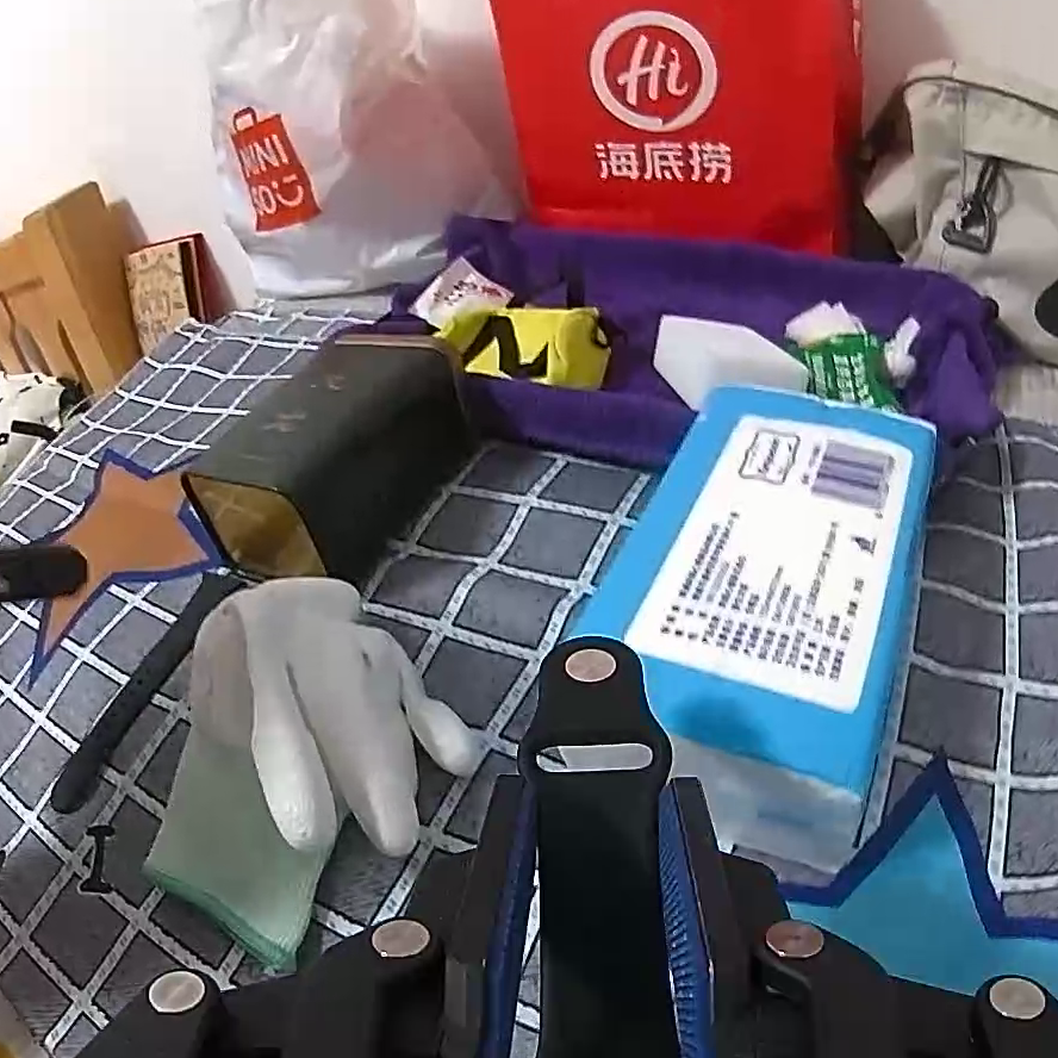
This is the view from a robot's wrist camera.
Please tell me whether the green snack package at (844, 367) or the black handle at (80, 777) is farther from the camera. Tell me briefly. Farther: the green snack package
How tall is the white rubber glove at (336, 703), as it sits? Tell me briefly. I'd say 2.5 inches.
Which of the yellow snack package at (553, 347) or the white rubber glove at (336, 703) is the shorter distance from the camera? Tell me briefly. It's the white rubber glove.
